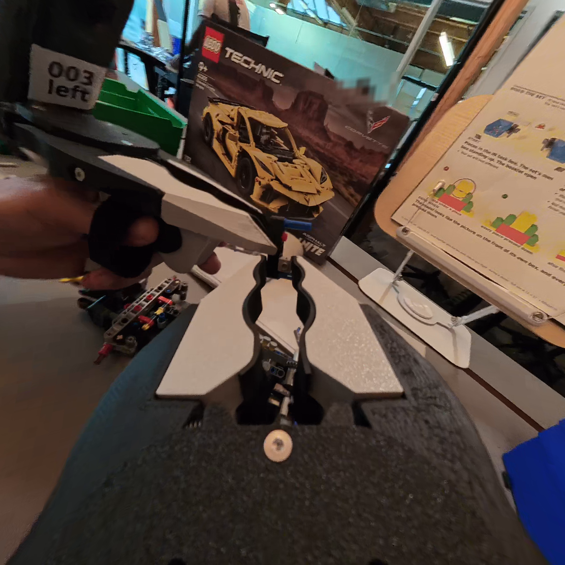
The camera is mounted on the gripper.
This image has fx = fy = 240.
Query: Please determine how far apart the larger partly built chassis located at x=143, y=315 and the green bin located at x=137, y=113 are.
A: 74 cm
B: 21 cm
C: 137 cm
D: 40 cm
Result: D: 40 cm
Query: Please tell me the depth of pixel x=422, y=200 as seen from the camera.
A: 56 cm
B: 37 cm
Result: B: 37 cm
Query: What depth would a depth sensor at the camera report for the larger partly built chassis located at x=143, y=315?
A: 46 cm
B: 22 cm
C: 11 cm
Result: B: 22 cm
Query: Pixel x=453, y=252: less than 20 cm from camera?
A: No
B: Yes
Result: A: No
